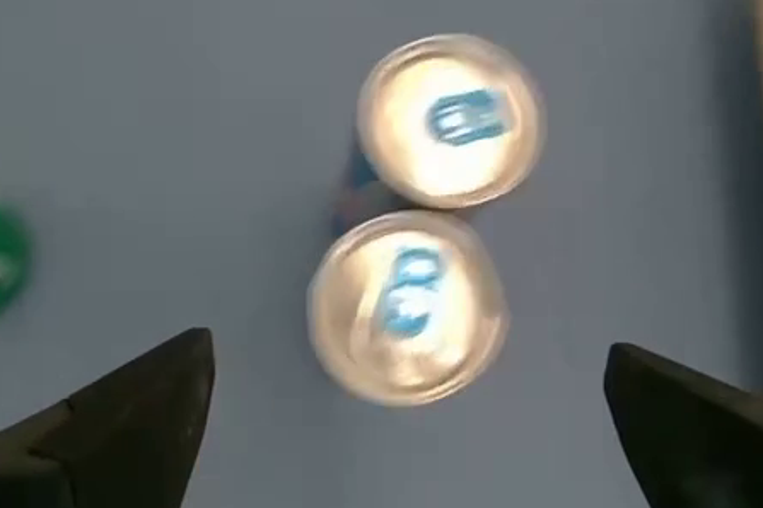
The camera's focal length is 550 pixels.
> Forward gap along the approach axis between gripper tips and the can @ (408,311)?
0.039 m.
